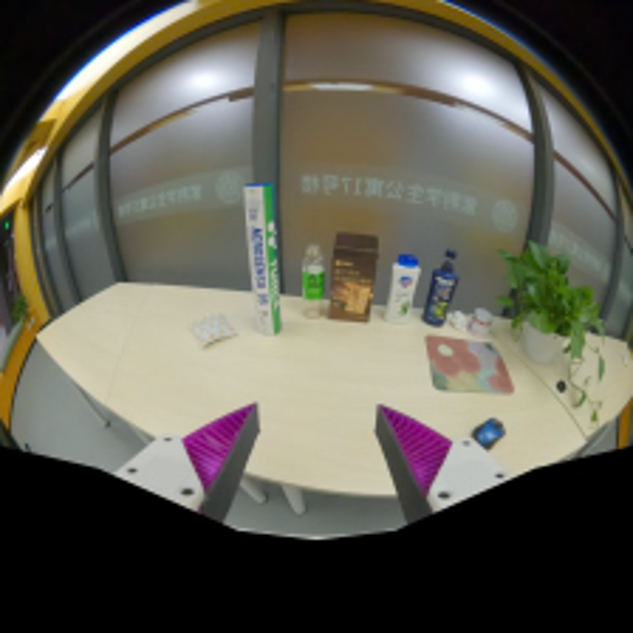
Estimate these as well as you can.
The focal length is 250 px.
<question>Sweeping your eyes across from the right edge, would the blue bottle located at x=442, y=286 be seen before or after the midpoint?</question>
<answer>before</answer>
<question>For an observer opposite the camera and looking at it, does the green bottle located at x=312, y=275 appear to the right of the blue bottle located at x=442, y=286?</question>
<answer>yes</answer>
